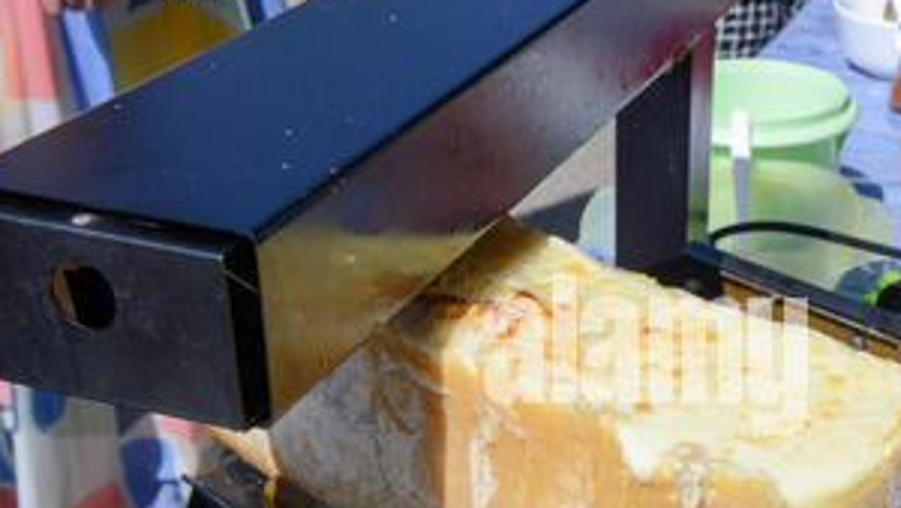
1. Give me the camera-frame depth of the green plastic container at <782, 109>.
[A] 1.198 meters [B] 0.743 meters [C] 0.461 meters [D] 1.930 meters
A
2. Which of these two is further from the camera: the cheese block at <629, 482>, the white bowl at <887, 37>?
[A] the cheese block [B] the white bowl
B
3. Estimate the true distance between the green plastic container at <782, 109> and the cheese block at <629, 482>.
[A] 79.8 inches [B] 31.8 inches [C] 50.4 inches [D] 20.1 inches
D
